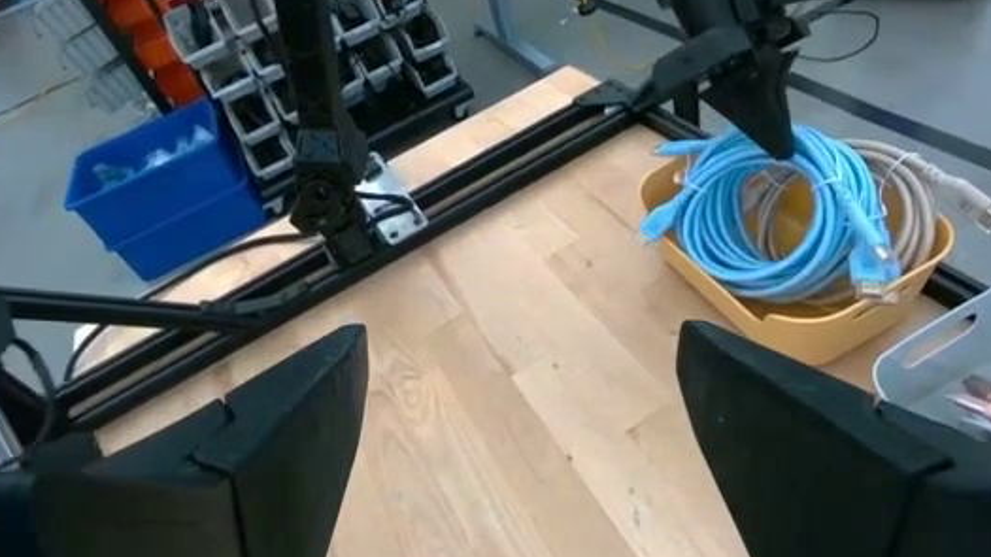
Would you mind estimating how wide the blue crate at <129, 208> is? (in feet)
Around 1.8 ft

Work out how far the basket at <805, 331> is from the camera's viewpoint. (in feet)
Around 1.3 ft

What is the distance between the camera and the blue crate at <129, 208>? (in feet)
Around 6.9 ft

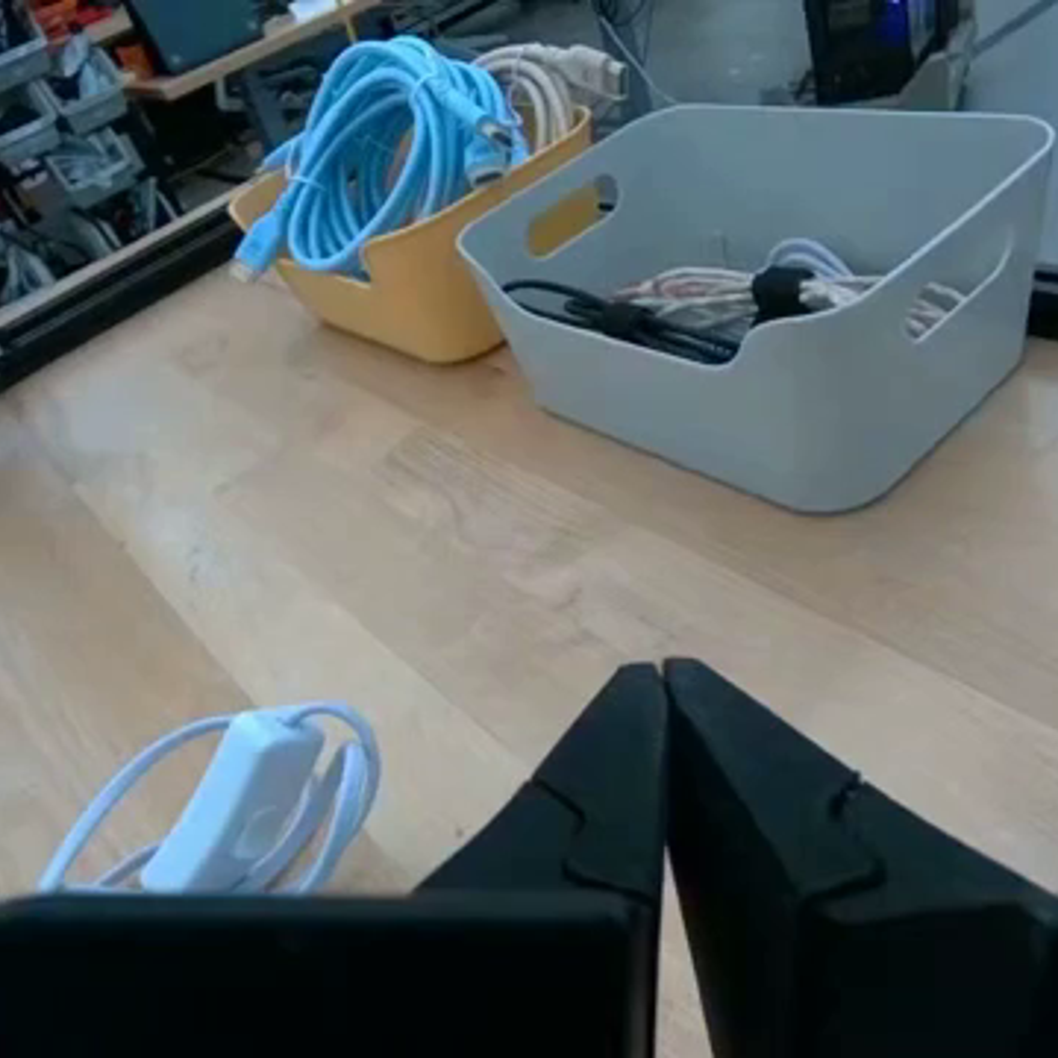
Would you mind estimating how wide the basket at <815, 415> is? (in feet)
Around 0.6 ft

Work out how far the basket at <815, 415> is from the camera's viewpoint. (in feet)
Around 0.9 ft

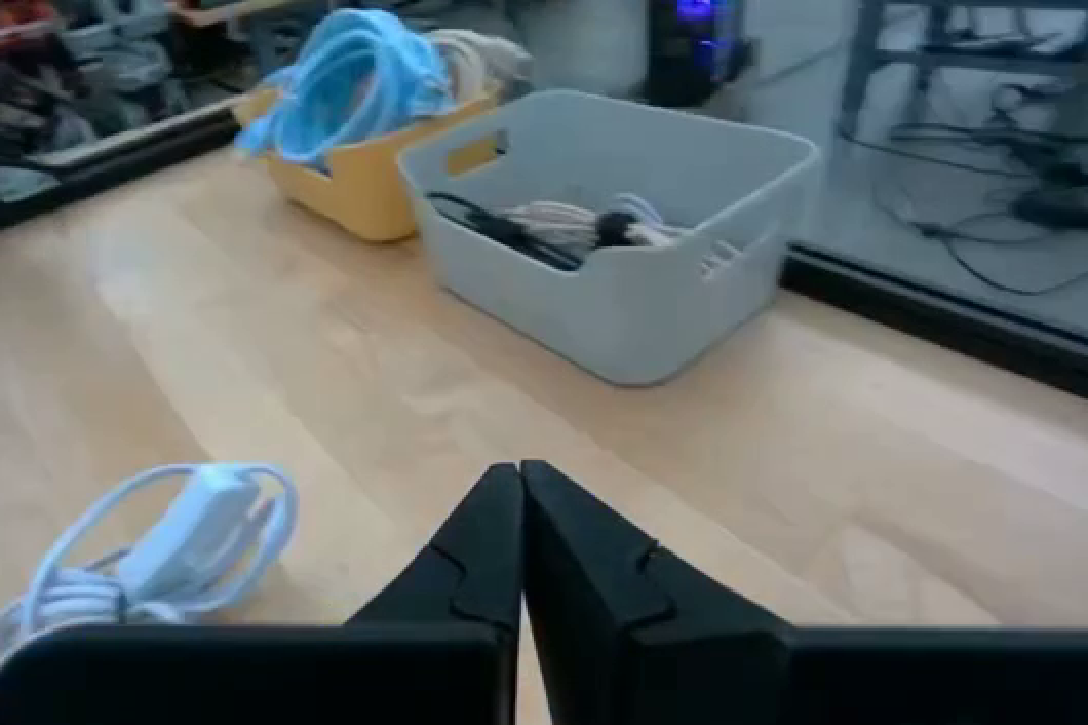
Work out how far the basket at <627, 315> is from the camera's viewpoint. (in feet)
Around 1.0 ft

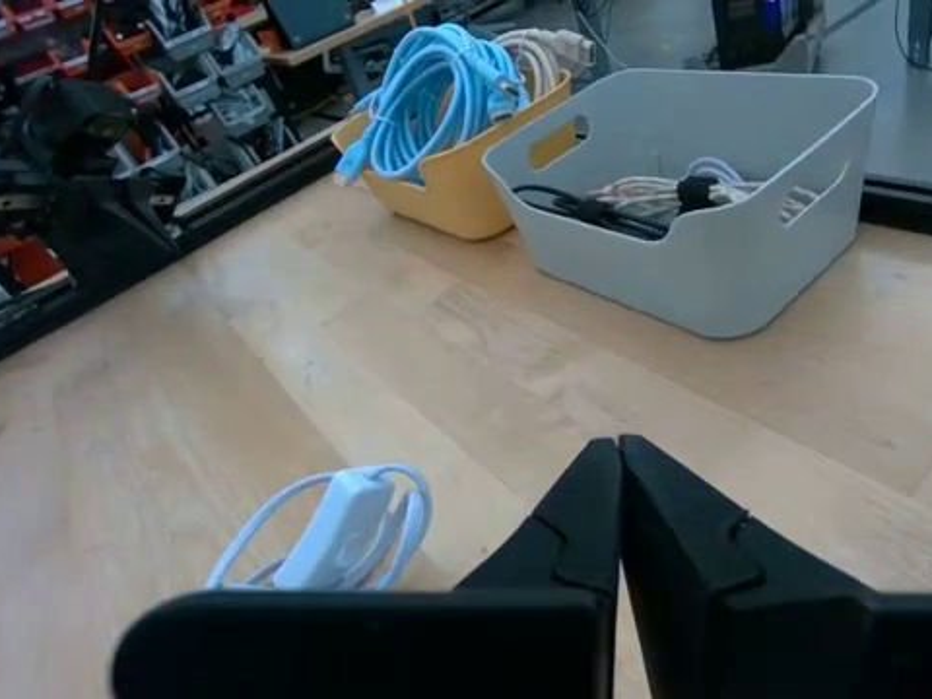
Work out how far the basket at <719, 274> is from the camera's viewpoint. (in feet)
Around 0.9 ft

